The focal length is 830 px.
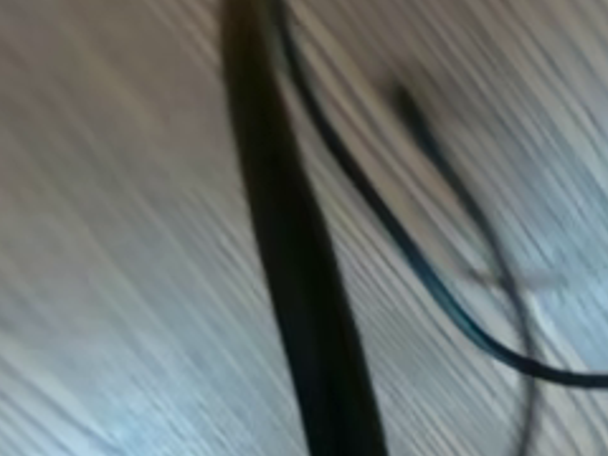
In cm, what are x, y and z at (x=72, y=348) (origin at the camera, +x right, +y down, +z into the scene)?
(-8.6, 4.6, 32.2)

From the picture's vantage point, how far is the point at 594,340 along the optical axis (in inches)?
11.10

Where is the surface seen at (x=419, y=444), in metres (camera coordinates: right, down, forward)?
(0.043, 0.081, 0.301)

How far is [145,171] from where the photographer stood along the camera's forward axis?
305 millimetres

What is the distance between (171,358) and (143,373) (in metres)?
0.01

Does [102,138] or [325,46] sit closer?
[325,46]

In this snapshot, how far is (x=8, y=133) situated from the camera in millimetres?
313

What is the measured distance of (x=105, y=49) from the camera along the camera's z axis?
301 mm

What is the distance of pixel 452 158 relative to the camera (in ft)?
0.93

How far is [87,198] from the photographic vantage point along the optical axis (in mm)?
311

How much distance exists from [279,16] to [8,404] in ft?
0.59

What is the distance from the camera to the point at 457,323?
291mm

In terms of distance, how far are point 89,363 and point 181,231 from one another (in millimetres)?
64

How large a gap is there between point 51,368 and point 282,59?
14.6 centimetres

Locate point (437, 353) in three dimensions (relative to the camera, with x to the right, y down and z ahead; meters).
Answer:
(0.049, 0.046, 0.294)

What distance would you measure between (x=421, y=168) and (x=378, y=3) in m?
0.06

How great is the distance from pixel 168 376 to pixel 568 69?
182 millimetres

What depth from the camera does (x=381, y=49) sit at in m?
0.28

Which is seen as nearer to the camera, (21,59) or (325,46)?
(325,46)

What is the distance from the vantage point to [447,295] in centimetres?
29.0

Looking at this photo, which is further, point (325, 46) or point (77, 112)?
point (77, 112)
